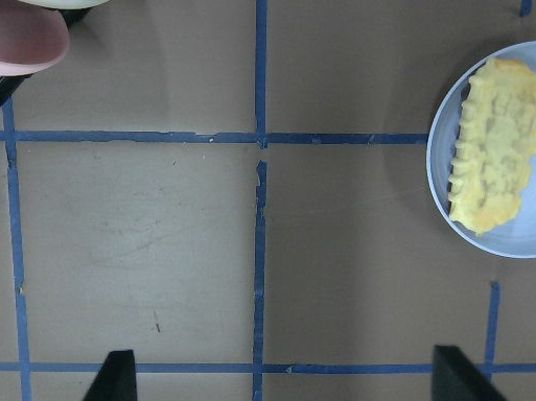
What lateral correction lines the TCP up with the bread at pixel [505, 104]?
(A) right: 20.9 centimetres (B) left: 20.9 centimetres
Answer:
(A) right: 20.9 centimetres
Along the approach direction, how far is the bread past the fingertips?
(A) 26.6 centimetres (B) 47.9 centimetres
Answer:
(A) 26.6 centimetres
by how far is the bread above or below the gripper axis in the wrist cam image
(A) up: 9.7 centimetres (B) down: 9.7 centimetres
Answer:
(A) up: 9.7 centimetres
